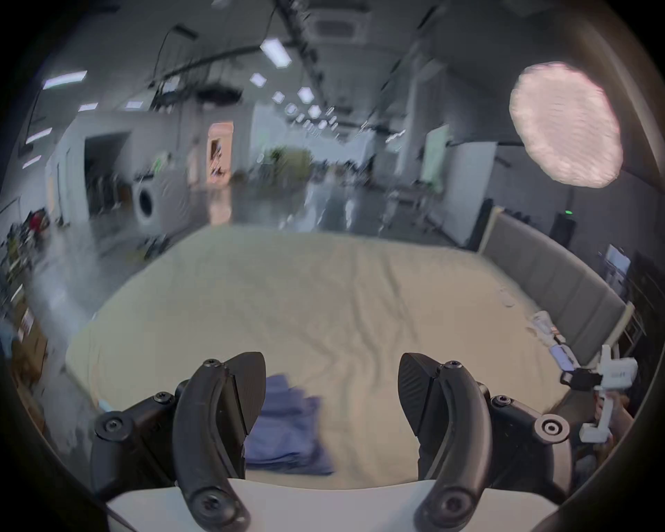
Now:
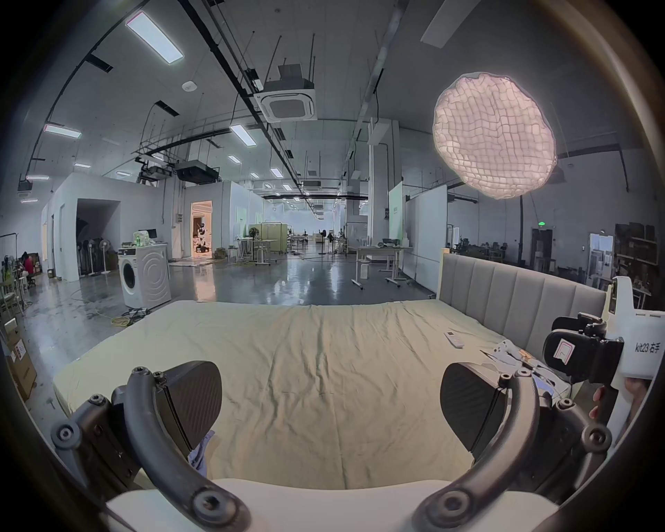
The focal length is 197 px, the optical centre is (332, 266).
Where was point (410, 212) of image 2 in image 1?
[448, 160]
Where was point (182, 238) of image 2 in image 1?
[198, 162]
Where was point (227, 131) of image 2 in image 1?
[255, 50]
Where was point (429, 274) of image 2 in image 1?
[458, 226]
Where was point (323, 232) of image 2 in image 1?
[347, 162]
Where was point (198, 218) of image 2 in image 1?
[216, 141]
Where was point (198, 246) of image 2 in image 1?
[214, 171]
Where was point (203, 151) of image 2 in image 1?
[225, 71]
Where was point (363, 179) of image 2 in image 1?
[398, 114]
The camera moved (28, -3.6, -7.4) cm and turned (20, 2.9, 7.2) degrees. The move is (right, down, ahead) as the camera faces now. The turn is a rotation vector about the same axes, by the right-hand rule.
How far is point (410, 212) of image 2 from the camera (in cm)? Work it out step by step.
Same point in image 1: (448, 160)
Lens distortion: too large to triangulate
Depth ≈ 408.9 cm
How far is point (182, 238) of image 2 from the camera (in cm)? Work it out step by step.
Same point in image 1: (198, 162)
Lens distortion: too large to triangulate
Depth ≈ 627.9 cm
